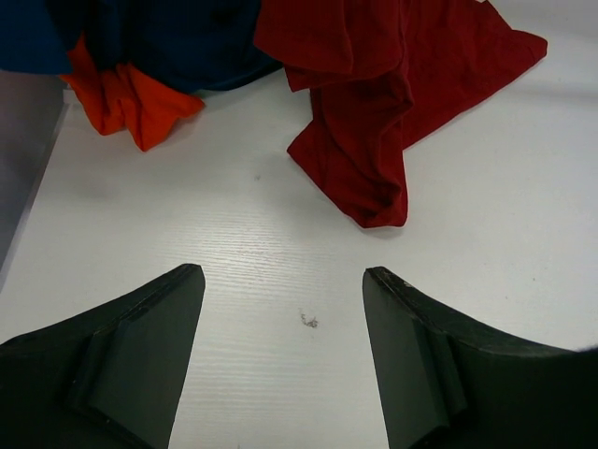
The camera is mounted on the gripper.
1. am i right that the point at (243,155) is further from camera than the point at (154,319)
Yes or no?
Yes.
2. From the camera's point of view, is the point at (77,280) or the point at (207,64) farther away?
The point at (207,64).
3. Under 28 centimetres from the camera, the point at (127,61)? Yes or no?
No.
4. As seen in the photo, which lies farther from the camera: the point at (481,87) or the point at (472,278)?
The point at (481,87).
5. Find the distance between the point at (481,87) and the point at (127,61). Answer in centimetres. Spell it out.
Forty-two centimetres.
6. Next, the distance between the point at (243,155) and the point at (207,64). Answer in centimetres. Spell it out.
Eleven centimetres.
